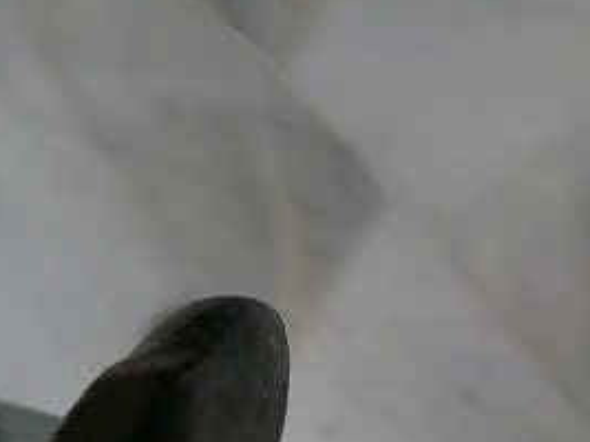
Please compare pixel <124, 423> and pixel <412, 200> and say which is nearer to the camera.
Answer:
Pixel <124, 423> is in front.
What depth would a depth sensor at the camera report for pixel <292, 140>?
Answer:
About 27.4 inches.
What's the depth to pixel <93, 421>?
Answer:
2.9 inches or so.
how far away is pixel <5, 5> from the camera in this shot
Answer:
Roughly 33.6 inches from the viewpoint.
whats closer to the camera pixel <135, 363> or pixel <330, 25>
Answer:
Pixel <135, 363>, by the look of it.
